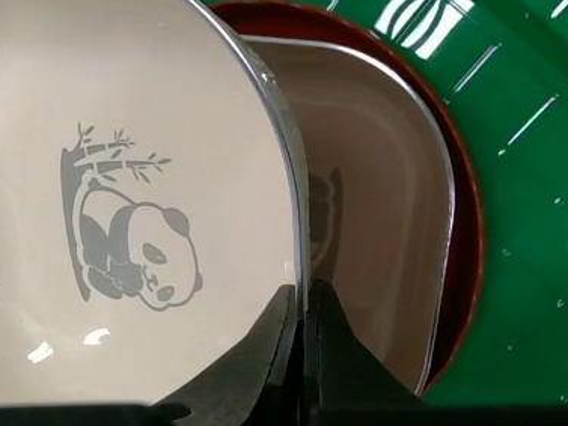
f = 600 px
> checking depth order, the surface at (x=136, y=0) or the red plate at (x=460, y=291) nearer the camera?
the surface at (x=136, y=0)
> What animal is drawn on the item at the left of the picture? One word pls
Panda
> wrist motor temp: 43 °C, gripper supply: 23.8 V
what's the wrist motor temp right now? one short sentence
The wrist motor is at 43 °C.
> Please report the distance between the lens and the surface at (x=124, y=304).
18.4 cm
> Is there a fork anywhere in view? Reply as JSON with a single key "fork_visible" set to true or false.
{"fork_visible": false}
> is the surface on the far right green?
Yes, it's green.
